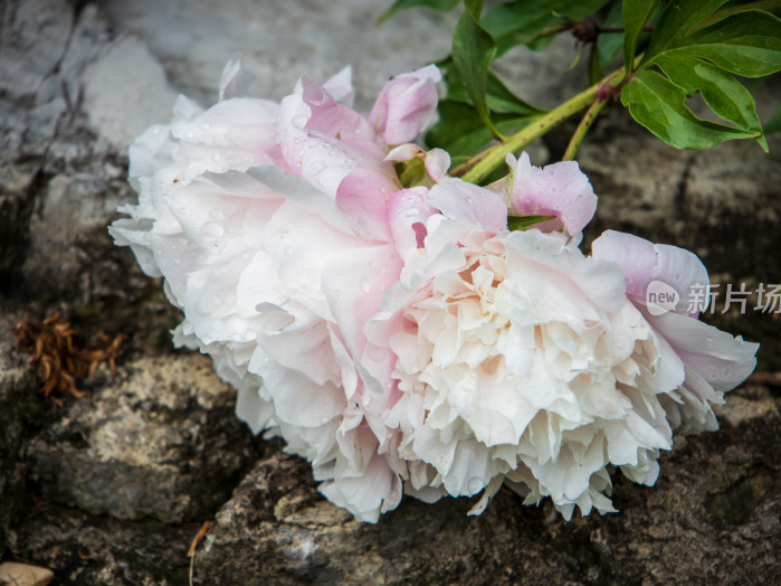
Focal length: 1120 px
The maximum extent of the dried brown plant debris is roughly 0.05 m.
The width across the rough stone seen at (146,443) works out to 0.09 m.
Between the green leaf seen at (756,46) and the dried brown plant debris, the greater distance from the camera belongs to the dried brown plant debris.
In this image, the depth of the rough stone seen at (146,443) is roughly 0.45 m.
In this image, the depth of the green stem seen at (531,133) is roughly 0.41 m.
